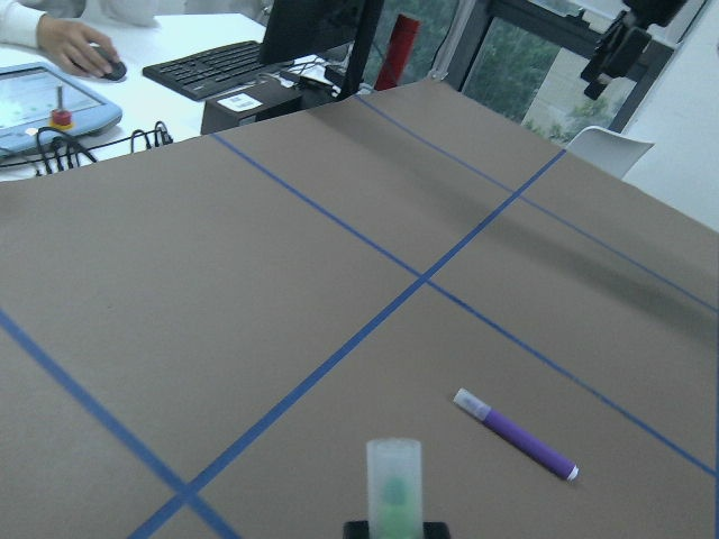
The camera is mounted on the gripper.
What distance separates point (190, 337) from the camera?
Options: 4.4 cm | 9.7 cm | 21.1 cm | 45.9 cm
45.9 cm
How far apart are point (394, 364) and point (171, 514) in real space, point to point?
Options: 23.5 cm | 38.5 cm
23.5 cm
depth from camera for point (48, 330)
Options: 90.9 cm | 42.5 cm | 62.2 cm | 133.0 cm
42.5 cm
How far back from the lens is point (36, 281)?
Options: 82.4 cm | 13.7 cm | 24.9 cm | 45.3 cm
45.3 cm
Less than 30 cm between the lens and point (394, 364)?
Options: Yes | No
No
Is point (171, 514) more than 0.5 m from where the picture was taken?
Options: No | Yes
No
